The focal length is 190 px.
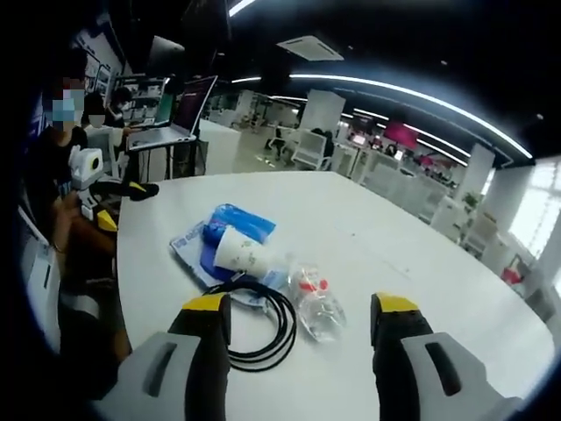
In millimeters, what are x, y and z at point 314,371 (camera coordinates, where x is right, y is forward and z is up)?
(21, 188, -217)

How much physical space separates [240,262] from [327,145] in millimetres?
2984

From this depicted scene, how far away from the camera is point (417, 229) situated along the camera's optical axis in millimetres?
753

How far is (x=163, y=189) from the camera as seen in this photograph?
474 mm

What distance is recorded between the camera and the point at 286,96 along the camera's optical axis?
4.777 meters

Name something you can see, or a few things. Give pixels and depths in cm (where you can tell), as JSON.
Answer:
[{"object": "cable", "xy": [260, 325]}, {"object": "bag", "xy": [235, 223]}, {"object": "cup", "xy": [240, 252], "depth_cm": 26.8}]

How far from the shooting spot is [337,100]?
181.02 inches

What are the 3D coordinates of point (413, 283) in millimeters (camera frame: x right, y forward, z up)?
(304, 402, -185)

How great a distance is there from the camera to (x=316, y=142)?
2829 mm

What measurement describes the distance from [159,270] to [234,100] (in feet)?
19.919

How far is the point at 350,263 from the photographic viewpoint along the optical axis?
42.6 centimetres

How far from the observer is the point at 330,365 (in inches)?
7.86

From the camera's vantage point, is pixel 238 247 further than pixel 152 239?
No

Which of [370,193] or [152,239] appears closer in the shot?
[152,239]

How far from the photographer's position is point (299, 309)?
260mm

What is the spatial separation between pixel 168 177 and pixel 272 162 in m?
2.679

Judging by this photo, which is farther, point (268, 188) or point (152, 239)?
point (268, 188)

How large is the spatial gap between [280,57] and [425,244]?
471.7 cm
